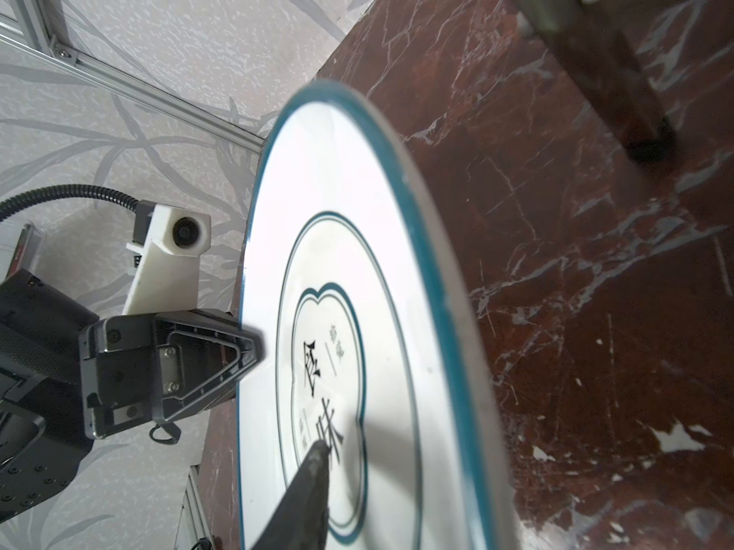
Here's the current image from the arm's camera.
The z-distance from the camera to the spot at column 53, row 89 is 59.2 centimeters.
Comparing the spot at column 628, row 438 and the spot at column 607, row 77, the smaller distance from the camera belongs to the spot at column 607, row 77.
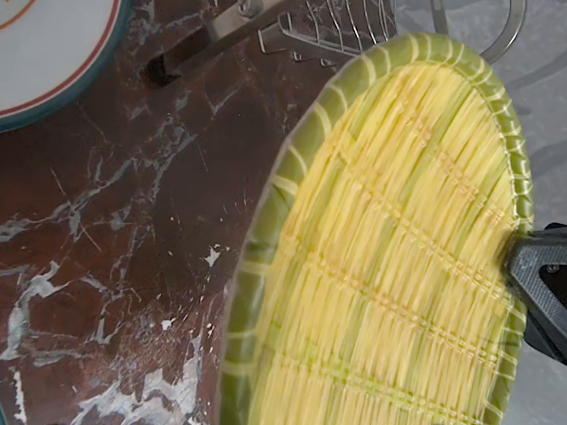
The z-distance from the camera to the spot at column 98, row 313 is 21.6 centimeters.
Comparing the spot at column 100, row 274 and the spot at column 561, row 391, the smaller distance from the camera belongs to the spot at column 100, row 274.
